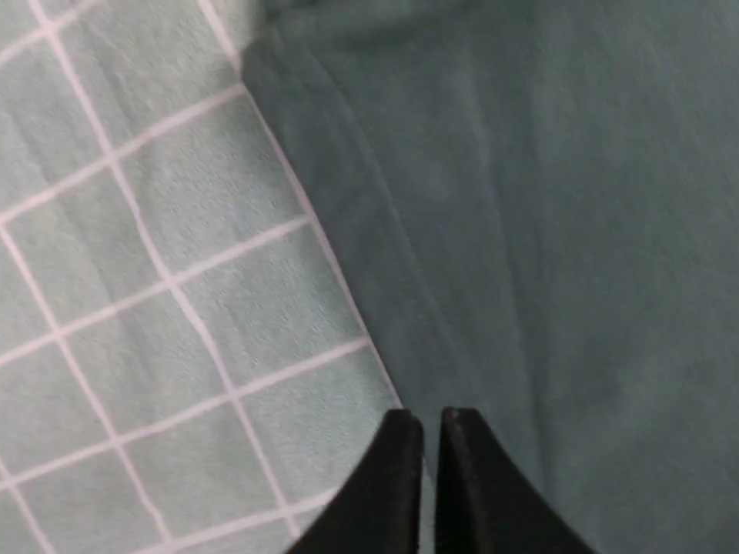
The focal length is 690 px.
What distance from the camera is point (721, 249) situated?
162mm

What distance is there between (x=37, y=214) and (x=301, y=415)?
0.322ft

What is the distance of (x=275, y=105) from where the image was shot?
0.185m

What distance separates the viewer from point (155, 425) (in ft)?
0.723

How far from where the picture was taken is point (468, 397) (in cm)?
19.0

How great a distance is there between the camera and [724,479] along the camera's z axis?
0.175 m

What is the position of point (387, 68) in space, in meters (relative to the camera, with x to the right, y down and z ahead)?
(0.005, -0.052, 0.174)

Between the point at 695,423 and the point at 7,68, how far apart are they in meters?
0.212

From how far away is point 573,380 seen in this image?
18.0 centimetres

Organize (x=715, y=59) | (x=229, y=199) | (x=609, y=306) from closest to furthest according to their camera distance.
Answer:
(x=715, y=59)
(x=609, y=306)
(x=229, y=199)

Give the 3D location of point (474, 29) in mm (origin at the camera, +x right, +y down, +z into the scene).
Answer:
(24, -57, 159)

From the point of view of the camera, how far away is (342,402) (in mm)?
201

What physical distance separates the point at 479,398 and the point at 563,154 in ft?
0.228

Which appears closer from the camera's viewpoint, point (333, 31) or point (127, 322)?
point (333, 31)

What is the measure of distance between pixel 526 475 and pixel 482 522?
0.394ft

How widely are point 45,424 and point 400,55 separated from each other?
0.535ft

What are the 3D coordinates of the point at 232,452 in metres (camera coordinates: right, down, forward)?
(-0.042, 0.054, 0.215)

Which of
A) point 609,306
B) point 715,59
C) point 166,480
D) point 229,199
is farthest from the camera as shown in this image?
point 166,480

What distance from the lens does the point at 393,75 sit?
173 millimetres

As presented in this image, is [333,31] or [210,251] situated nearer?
[333,31]

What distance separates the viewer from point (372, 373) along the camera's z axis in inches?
7.75

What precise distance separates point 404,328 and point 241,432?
0.063 metres

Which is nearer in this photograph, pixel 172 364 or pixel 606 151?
pixel 606 151
